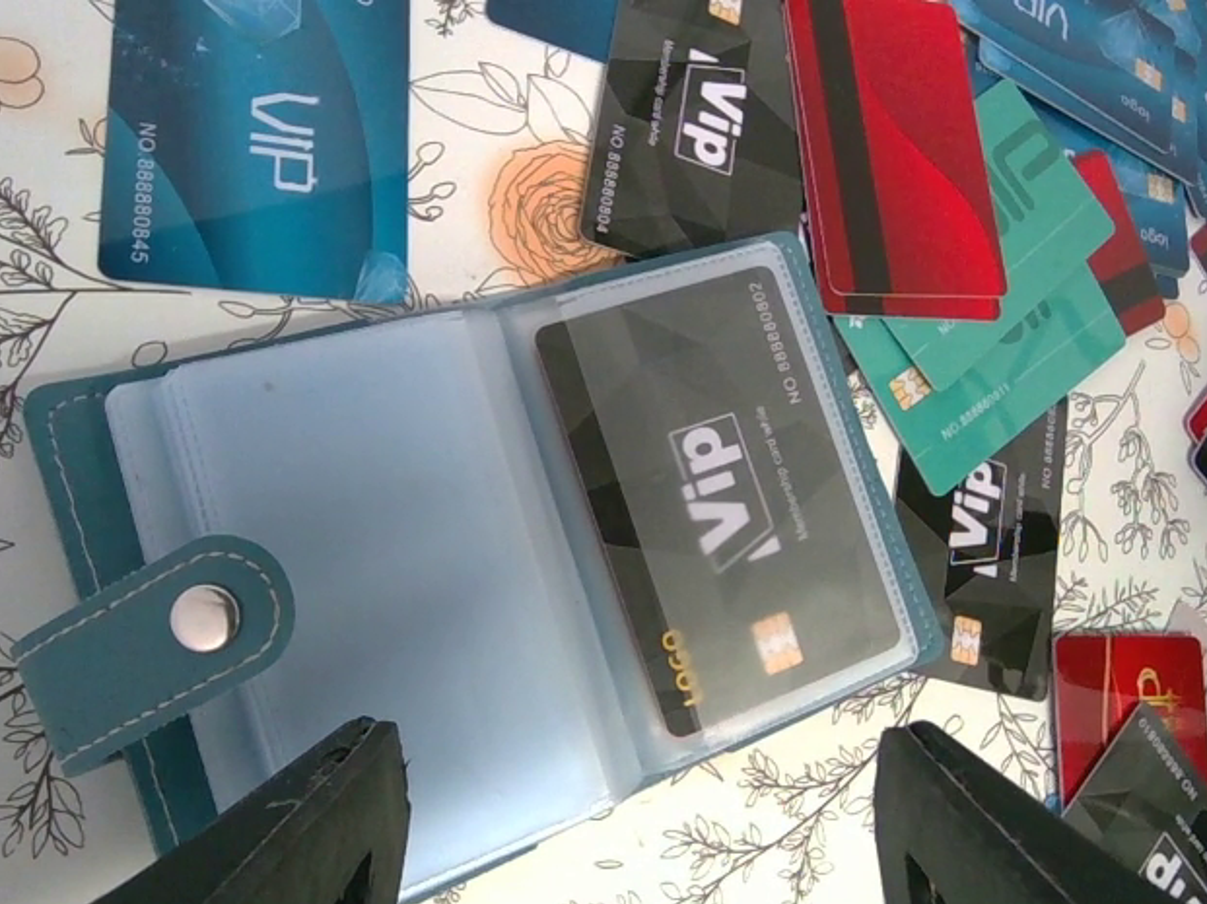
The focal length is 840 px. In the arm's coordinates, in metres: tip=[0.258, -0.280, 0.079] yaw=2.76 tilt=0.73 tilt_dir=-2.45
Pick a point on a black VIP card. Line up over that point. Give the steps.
Black VIP card: at (696, 173)
Spot straight below the gripper: (514, 719)
Gap right in the image: about 0.044 m
Gap up in the image: about 0.119 m
Image right, in the arm's axes = (cos(yaw), sin(yaw)) = (cos(2.76), sin(2.76)) = (-0.928, 0.372)
Image up, in the arm's axes = (-sin(yaw), cos(yaw)) = (-0.372, -0.928)
Move = gap right * image right + gap up * image up = 0.044 * (-0.928, 0.372) + 0.119 * (-0.372, -0.928) = (-0.085, -0.094) m
New position = tip + move = (0.258, -0.280) + (-0.085, -0.094) = (0.173, -0.374) m
Length of the move = sqrt((-0.085)^2 + (-0.094)^2) = 0.127 m
Lined up already (within 0.02 m)? 0.127 >= 0.02, so no
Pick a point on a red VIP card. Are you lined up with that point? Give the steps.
Red VIP card: at (891, 146)
Spot straight below the gripper: (514, 719)
Gap right in the image: about 0.097 m
Gap up in the image: about 0.136 m
Image right, in the arm's axes = (cos(yaw), sin(yaw)) = (cos(2.76), sin(2.76)) = (-0.928, 0.372)
Image up, in the arm's axes = (-sin(yaw), cos(yaw)) = (-0.372, -0.928)
Move = gap right * image right + gap up * image up = 0.097 * (-0.928, 0.372) + 0.136 * (-0.372, -0.928) = (-0.141, -0.090) m
New position = tip + move = (0.258, -0.280) + (-0.141, -0.090) = (0.117, -0.370) m
Length of the move = sqrt((-0.141)^2 + (-0.090)^2) = 0.167 m
Lined up (within 0.02 m)? 0.167 >= 0.02, so no
